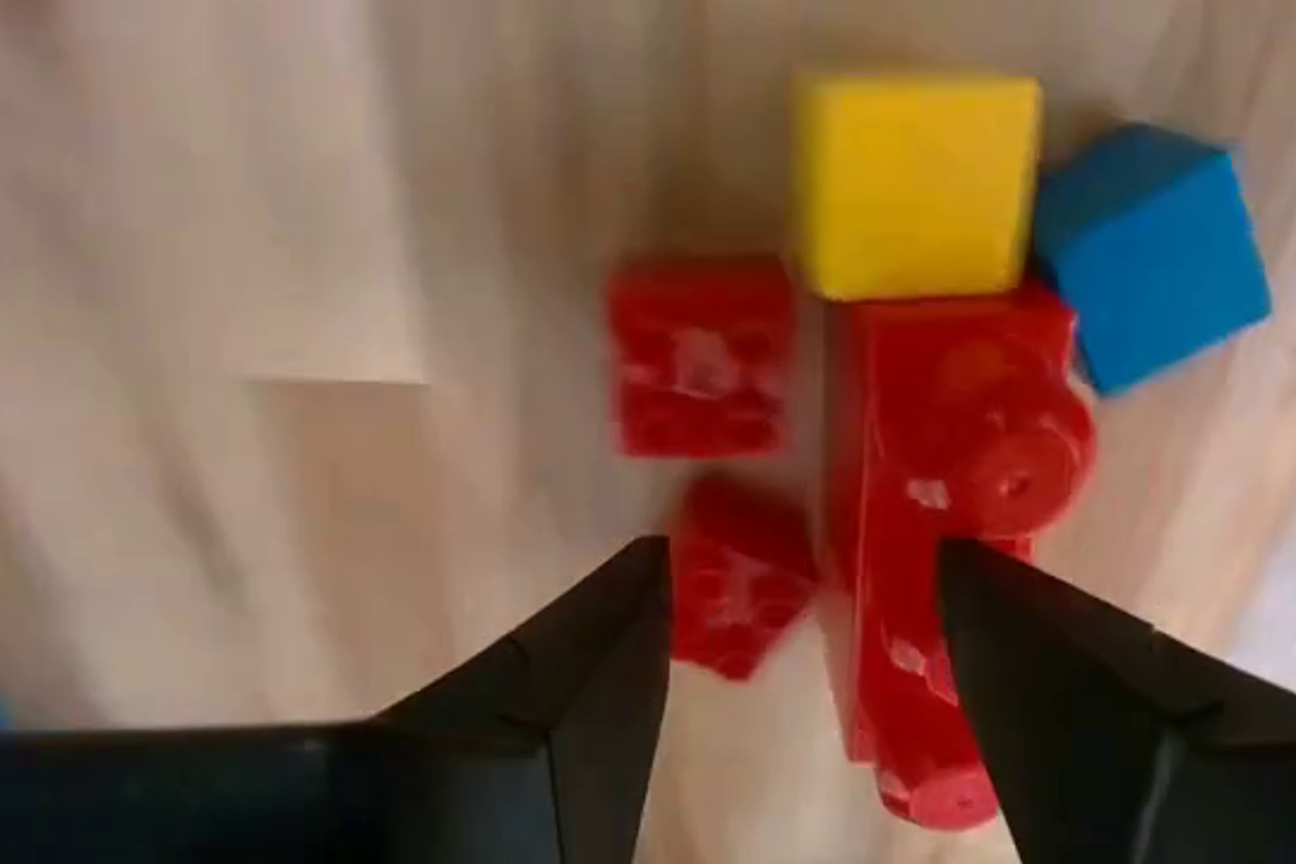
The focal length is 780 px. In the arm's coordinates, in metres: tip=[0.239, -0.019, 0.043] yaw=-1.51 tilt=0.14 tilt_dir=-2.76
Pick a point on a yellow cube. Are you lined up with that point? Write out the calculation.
Yellow cube: at (915, 169)
Spot straight below the gripper: (791, 442)
Error right in the picture ≈ 0.015 m
Error up in the picture ≈ 0.049 m
Picture right, in the arm's axes = (cos(yaw), sin(yaw)) = (cos(-1.51), sin(-1.51)) = (0.061, -0.998)
Picture up, in the arm's axes = (-sin(yaw), cos(yaw)) = (0.998, 0.061)
Move = error right × picture right + error up × picture up = 0.015 × (0.061, -0.998) + 0.049 × (0.998, 0.061) = (0.050, -0.012) m
Target = tip + move = (0.239, -0.019) + (0.050, -0.012) = (0.289, -0.031) m
Length of the move = √(0.050² + (-0.012)²) = 0.051 m
Lined up (within 0.02 m)? 0.051 ≥ 0.02, so no
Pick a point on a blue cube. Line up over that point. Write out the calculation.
Blue cube: at (1146, 238)
Spot straight below the gripper: (791, 442)
Error right in the picture ≈ 0.051 m
Error up in the picture ≈ 0.039 m
Picture right, in the arm's axes = (cos(yaw), sin(yaw)) = (cos(-1.51), sin(-1.51)) = (0.061, -0.998)
Picture up, in the arm's axes = (-sin(yaw), cos(yaw)) = (0.998, 0.061)
Move = error right × picture right + error up × picture up = 0.051 × (0.061, -0.998) + 0.039 × (0.998, 0.061) = (0.042, -0.049) m
Target = tip + move = (0.239, -0.019) + (0.042, -0.049) = (0.281, -0.068) m
Length of the move = √(0.042² + (-0.049)²) = 0.065 m
Already lined up (within 0.02 m)? 0.065 ≥ 0.02, so no
